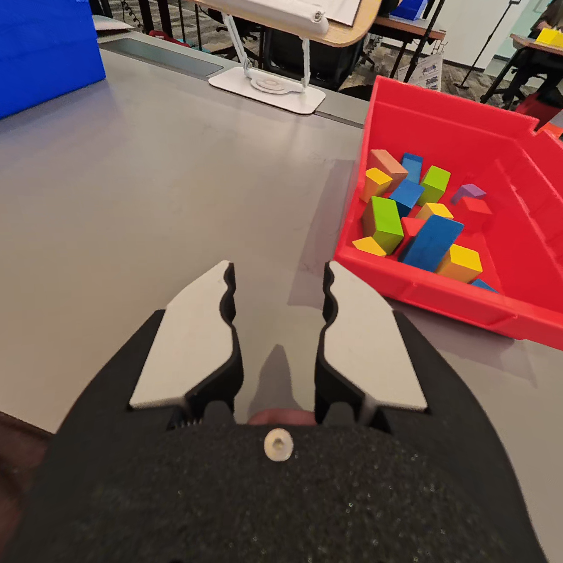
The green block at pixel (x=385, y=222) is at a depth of 0.245 metres.
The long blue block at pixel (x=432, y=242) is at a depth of 0.223 metres.
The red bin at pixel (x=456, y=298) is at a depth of 0.178 metres.
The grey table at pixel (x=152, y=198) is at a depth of 0.262 metres.
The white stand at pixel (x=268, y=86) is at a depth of 0.495 metres.
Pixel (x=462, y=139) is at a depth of 0.331 metres.
